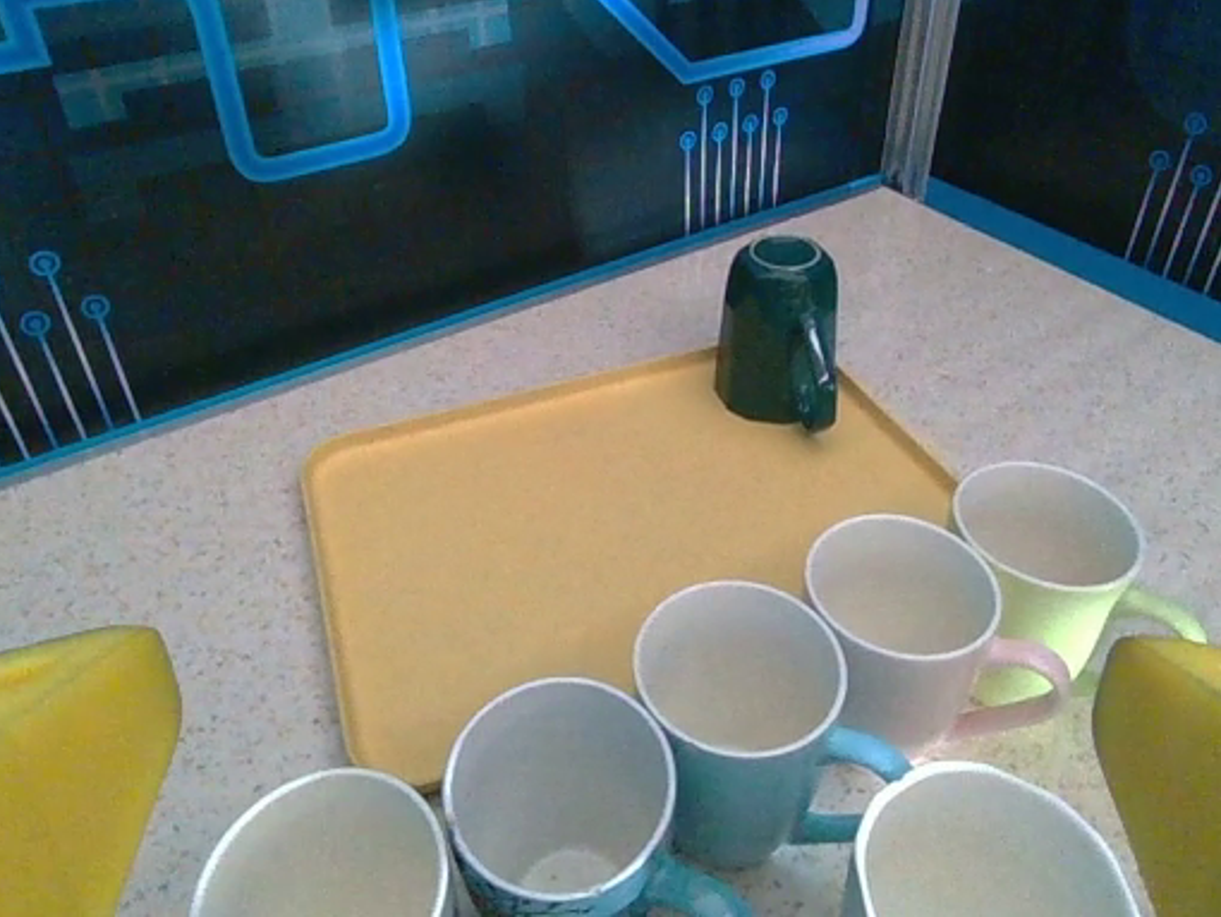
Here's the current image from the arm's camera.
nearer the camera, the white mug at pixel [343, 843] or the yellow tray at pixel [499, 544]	the white mug
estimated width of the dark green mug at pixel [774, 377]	0.074 m
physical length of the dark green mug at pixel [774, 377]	0.123 m
